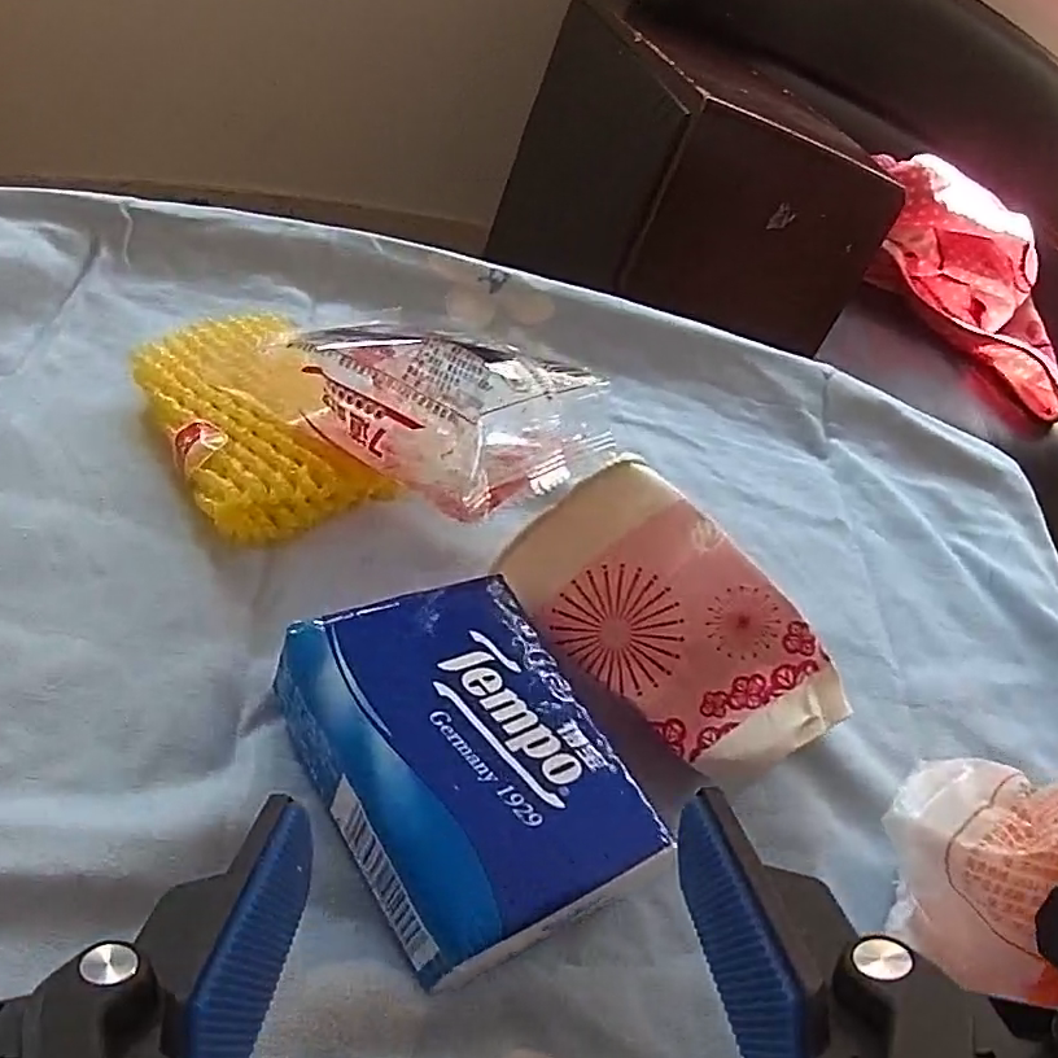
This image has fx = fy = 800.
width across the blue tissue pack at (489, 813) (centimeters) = 5.5
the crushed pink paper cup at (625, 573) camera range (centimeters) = 18.7
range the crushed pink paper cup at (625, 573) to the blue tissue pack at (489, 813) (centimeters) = 7.2
